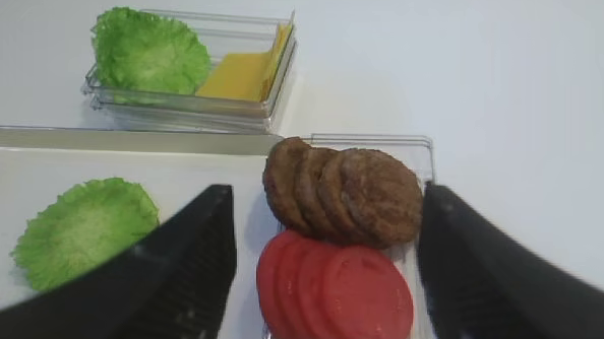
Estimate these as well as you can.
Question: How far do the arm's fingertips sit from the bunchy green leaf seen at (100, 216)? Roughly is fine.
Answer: approximately 40 cm

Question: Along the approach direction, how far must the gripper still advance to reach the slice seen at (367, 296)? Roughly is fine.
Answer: approximately 21 cm

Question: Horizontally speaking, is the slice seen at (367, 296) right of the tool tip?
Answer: yes

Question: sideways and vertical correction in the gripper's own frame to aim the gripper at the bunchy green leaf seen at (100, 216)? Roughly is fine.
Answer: left: 21 cm, down: 18 cm

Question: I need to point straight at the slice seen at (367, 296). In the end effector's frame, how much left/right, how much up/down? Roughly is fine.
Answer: right: 3 cm, down: 19 cm

